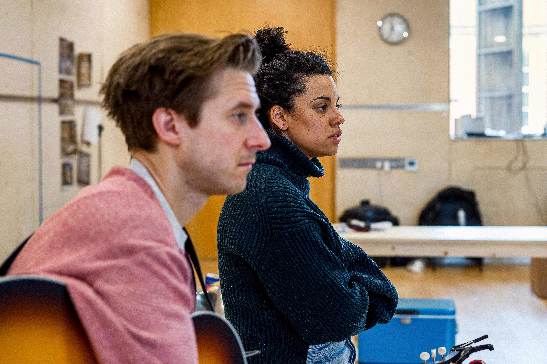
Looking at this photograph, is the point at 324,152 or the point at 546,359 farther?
the point at 546,359

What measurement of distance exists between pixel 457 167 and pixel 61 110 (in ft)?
12.4

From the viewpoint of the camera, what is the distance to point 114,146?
13.2 feet

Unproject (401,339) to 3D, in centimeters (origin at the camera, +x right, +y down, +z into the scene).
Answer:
(70, 86, 254)

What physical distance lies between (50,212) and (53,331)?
278 cm

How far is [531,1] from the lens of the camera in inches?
191

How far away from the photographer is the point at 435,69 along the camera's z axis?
4.80 metres

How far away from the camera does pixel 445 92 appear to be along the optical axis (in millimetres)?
4801

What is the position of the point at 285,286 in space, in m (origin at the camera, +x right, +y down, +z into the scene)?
(0.03, 0.24, 1.06)

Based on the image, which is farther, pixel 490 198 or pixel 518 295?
pixel 490 198

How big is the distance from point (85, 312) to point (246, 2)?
4.81m

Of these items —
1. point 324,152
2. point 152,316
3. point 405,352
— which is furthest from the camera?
point 405,352

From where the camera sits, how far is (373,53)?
191 inches

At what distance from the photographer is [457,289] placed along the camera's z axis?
4.02 m

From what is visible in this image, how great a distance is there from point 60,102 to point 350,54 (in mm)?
2937

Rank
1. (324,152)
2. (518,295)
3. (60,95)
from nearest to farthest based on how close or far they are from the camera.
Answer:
(324,152) → (60,95) → (518,295)

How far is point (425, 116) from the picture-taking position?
4.84 metres

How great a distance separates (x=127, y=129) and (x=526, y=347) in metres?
2.96

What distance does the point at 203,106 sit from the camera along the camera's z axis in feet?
2.31

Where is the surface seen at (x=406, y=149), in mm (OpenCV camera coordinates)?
(1395, -339, 4871)

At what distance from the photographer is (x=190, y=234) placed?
16.4 ft

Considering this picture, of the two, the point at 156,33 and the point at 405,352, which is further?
the point at 156,33

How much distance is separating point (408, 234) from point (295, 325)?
7.01 feet
